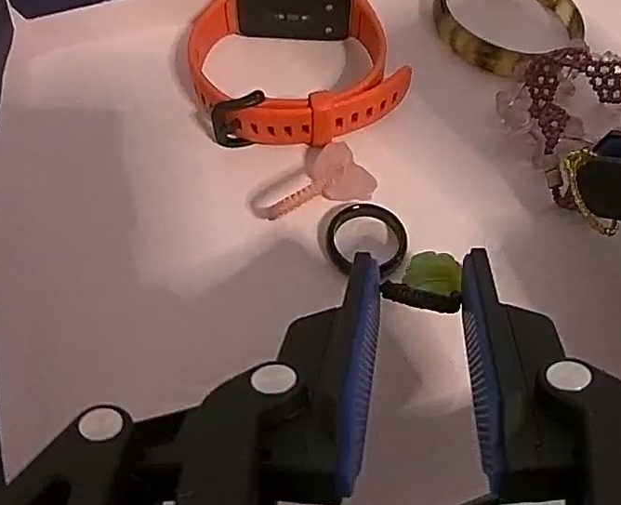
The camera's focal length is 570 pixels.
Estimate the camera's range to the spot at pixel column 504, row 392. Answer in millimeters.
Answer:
Roughly 80 millimetres from the viewpoint.
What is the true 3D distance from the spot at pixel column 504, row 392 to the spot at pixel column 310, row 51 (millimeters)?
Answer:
149 millimetres
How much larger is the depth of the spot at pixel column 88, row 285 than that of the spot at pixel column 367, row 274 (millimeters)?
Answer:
Something like 36 millimetres.
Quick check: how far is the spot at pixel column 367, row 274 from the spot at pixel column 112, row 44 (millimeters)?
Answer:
Around 139 millimetres, point to point.
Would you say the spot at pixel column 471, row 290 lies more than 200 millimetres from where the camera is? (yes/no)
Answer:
No
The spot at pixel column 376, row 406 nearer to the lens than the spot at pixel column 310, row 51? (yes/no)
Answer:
Yes
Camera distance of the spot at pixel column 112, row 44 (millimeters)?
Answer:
It's roughly 193 millimetres from the lens.
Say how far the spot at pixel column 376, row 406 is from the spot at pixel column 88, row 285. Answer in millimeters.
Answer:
About 83 millimetres.
